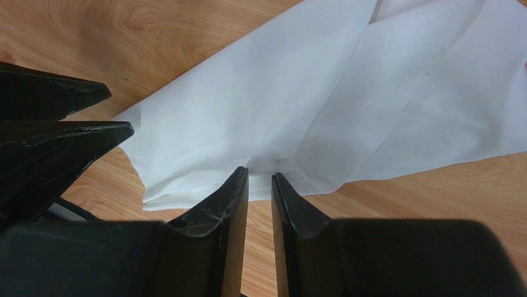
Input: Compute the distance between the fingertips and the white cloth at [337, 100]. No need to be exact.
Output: 6 centimeters
